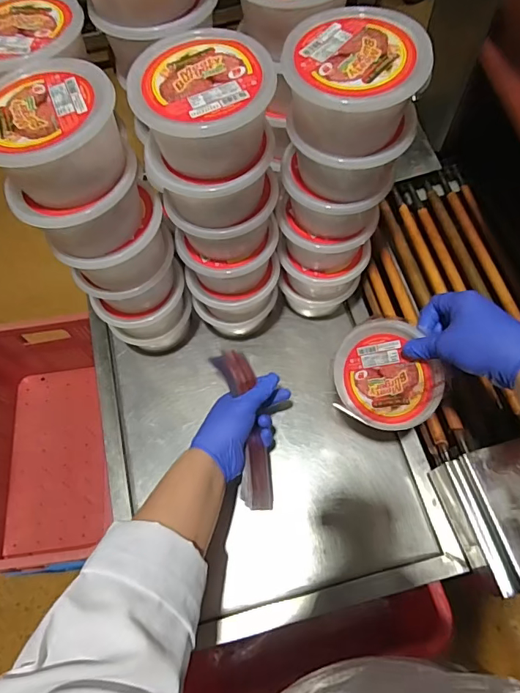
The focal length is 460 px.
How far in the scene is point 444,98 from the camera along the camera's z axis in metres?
0.650

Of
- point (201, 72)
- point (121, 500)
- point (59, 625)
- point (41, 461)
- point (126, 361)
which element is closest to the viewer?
point (59, 625)

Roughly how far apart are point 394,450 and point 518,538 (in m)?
0.173

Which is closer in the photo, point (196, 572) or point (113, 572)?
point (113, 572)

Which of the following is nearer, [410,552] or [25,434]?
[410,552]

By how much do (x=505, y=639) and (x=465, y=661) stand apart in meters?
0.117

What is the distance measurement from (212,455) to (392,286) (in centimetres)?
33.6

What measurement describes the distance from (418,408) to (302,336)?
243mm

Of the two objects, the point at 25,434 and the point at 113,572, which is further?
the point at 25,434

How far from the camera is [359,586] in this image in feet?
1.823

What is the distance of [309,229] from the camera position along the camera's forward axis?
53.6cm

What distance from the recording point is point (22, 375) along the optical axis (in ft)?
4.071

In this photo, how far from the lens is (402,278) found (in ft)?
2.087

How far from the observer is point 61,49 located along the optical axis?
400mm

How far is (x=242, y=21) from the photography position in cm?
46.8

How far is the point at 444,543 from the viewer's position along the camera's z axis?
1.841ft

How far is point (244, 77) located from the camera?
1.217 feet

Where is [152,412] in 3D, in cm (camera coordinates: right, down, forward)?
(-15.1, 9.2, 65.3)

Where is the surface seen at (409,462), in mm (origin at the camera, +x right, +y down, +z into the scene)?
(196, 152, 607)

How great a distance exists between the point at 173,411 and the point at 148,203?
0.297 metres

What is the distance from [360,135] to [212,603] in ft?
1.766

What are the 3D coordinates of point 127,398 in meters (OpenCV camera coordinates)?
(-0.189, 0.074, 0.659)

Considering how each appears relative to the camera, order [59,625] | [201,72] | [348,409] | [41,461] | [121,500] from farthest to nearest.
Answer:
1. [41,461]
2. [121,500]
3. [348,409]
4. [201,72]
5. [59,625]
